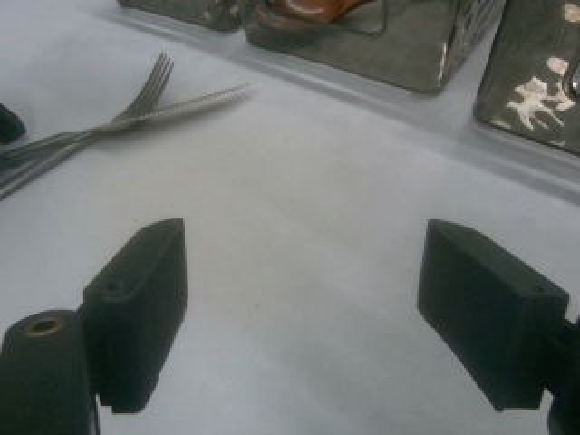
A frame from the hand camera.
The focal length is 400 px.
**Would you say point 519,377 lies more than 3 cm from where the camera is?**
Yes

**Give me the direct distance from point 519,377 to point 365,251. Measure in cm. Digits only.**
11.3

**camera to point 365,251 distance pls
Measure in cm. Digits only.**
18.4

**Could you estimate how far point 87,144 is from the camera? Measure in cm. Digits only.**
25.6

